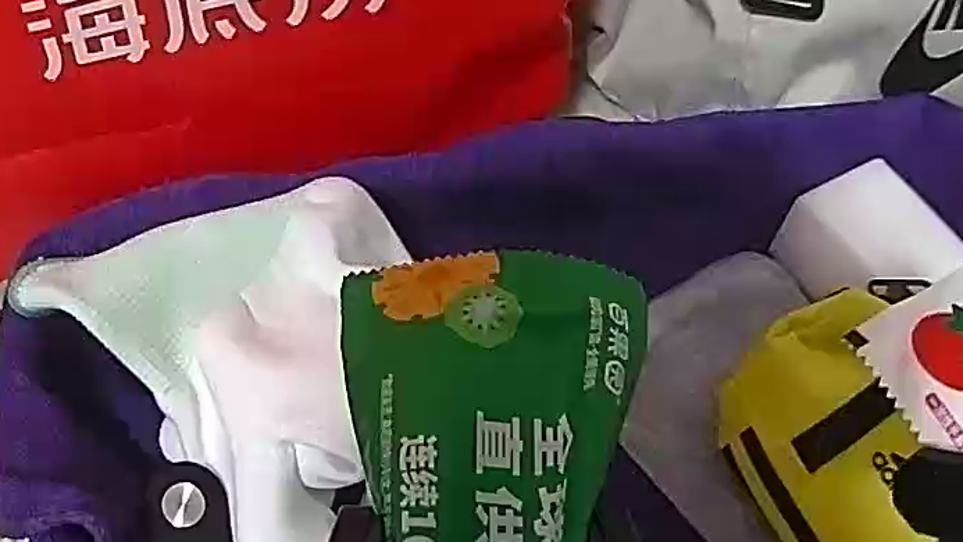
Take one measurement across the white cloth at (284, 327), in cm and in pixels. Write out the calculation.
Real size ≈ 7.7 cm
Endpoints: (162, 431), (395, 235)
Apparent size = sqrt((395 - 162)^2 + (431 - 235)^2) = 304 px
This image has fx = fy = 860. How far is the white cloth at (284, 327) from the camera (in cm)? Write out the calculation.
Depth = focal length * real size / apparent size = 860 * 7.7 / 304 = 21.8 cm
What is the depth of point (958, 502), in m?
0.145
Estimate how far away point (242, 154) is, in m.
0.243
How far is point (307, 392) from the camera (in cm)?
18.6
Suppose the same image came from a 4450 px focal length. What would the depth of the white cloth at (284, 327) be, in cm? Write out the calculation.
Depth = focal length * real size / apparent size = 4450 * 7.7 / 304 = 112.7 cm
